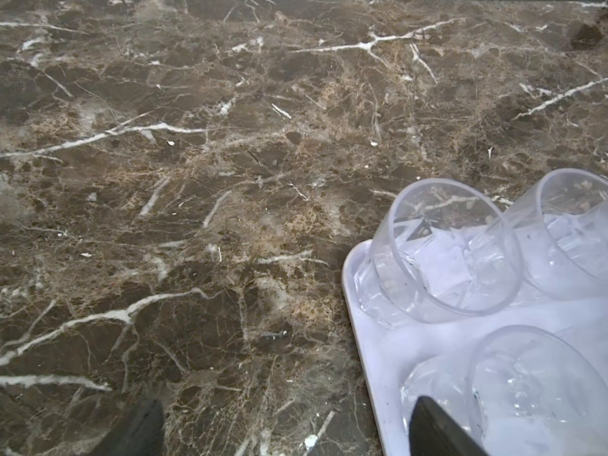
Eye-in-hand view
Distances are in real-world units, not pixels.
Query: Estimate the distance that separates the spot at <140, 387> and the spot at <346, 408>. Say it as you would aloud.
Result: fifteen centimetres
Query: Camera distance of the spot at <346, 408>? Say it as you would aloud.
Result: twenty-three centimetres
Query: Distance of the spot at <144, 88> from the lens? Say it as you would aloud.
Result: thirty-two centimetres
Query: Find out if the spot at <20, 454> is farther than 9 centimetres from the camera
Yes or no?
Result: yes
